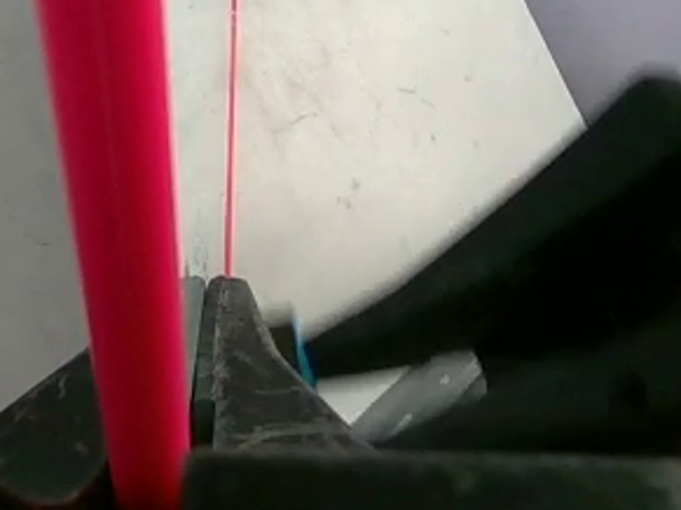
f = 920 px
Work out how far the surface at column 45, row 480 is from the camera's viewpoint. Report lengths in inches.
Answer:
2.7
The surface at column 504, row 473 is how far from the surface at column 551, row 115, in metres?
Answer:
0.758
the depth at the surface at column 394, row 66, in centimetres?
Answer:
61.3
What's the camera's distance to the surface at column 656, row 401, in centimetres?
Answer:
20.7
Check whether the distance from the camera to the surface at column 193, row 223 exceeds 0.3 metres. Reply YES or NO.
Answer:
YES
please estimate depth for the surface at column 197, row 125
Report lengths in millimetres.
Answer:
464
